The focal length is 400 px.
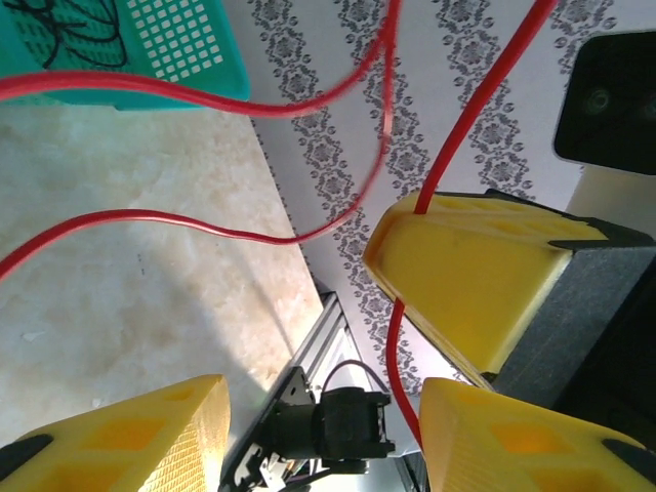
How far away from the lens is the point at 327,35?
0.627 metres

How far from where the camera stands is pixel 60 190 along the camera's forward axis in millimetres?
328

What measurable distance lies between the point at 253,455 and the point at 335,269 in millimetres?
382

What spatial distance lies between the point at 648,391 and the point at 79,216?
1.226 ft

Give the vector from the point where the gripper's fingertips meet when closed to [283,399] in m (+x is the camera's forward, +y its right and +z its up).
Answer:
(0.435, -0.050, -0.163)

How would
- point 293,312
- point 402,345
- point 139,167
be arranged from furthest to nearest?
point 402,345, point 293,312, point 139,167

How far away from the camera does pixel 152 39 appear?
1.416 ft

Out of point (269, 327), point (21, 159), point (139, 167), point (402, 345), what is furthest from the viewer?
point (402, 345)

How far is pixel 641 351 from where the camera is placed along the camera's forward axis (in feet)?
0.360

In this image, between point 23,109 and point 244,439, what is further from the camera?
point 244,439

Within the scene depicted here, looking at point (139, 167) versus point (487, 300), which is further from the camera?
point (139, 167)

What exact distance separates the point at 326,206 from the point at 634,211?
599 millimetres

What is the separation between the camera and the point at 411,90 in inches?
24.28

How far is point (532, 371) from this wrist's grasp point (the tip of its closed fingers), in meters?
0.052

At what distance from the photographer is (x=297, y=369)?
1.907 feet

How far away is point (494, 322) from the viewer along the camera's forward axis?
0.090 metres

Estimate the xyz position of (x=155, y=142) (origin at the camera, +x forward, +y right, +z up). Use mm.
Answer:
(438, -181, 116)

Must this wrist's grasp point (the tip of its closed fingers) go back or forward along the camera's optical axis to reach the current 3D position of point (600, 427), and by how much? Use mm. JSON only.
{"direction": "back", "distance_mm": 26}

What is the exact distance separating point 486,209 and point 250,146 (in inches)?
21.57

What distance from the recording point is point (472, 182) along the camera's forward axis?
0.635 m

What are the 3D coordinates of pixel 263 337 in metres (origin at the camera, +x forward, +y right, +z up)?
(0.536, -0.076, -0.117)

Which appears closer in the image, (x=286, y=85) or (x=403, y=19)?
(x=403, y=19)

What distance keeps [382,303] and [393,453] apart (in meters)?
0.360

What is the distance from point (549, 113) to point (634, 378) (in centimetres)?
56.6

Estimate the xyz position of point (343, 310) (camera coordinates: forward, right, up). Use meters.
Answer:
(0.792, 0.044, -0.119)

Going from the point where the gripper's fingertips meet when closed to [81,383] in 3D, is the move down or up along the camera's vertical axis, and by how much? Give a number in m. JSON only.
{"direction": "down", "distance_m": 0.069}

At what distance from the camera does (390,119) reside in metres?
0.638
